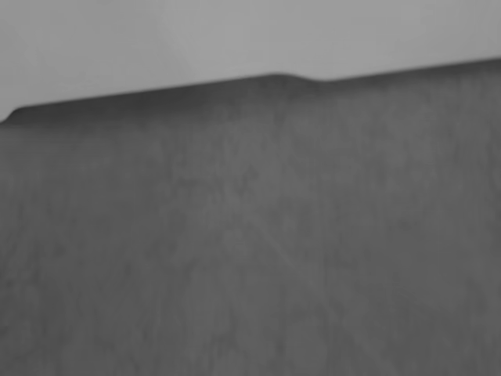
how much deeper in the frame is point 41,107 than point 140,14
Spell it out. seven inches
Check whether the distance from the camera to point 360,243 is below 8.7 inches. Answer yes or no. no
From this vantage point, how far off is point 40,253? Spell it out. twenty inches
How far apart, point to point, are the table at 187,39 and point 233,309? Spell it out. ten inches
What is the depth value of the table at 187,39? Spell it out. seventeen inches
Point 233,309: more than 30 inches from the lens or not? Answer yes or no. no
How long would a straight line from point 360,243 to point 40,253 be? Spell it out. thirteen inches
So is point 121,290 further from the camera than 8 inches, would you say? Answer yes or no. yes
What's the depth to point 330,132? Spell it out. nineteen inches
